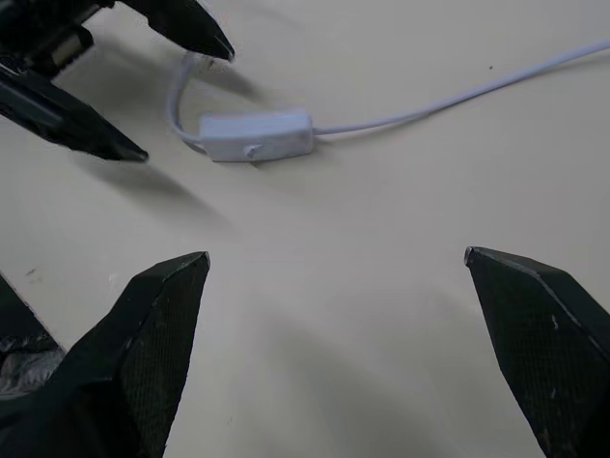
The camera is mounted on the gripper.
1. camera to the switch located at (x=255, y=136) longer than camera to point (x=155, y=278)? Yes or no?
Yes
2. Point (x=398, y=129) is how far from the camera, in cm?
About 20.7 cm
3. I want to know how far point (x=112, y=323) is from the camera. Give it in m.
About 0.063 m
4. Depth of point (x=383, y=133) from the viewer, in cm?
About 20.8 cm
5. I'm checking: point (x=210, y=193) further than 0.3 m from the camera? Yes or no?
No
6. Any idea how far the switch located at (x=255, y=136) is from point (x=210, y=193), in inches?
About 1.6 in
